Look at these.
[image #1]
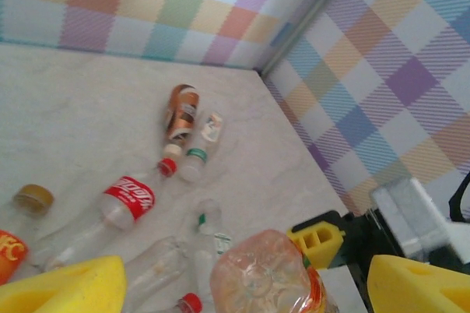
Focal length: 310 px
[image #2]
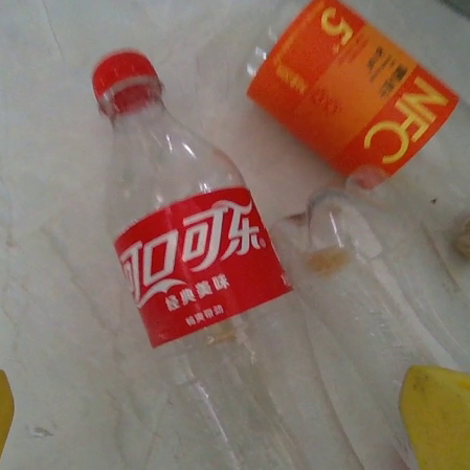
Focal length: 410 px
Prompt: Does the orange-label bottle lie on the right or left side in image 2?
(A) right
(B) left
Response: (A) right

